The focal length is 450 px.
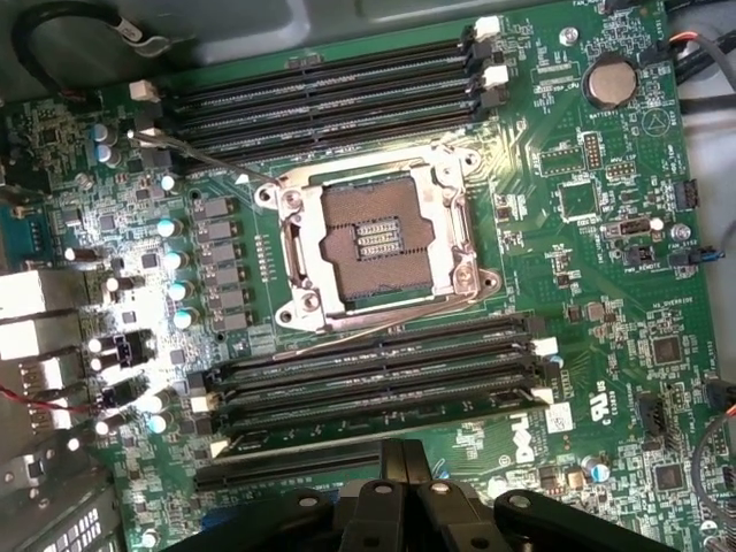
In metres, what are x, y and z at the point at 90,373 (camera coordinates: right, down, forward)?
(-0.131, 0.043, 0.212)

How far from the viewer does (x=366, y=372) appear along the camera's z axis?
0.21 m

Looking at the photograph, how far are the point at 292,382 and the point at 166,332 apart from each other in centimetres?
6.4

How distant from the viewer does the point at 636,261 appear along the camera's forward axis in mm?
198

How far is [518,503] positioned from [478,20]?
0.19 metres

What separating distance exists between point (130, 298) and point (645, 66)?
25.7cm

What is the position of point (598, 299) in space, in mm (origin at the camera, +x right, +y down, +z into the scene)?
(105, 8, 205)

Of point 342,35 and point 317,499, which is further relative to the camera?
point 342,35

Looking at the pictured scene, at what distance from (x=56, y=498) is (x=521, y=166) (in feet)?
0.82

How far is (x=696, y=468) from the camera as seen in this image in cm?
20.2

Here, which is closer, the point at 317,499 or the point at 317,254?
the point at 317,499

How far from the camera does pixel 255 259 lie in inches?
8.21

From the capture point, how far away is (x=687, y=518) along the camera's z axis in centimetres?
20.6

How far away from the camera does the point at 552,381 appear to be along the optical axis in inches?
7.51

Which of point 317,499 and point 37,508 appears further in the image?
point 37,508

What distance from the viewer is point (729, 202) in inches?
8.32

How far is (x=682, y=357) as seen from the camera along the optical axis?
20.4cm

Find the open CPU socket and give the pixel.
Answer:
[374,235]
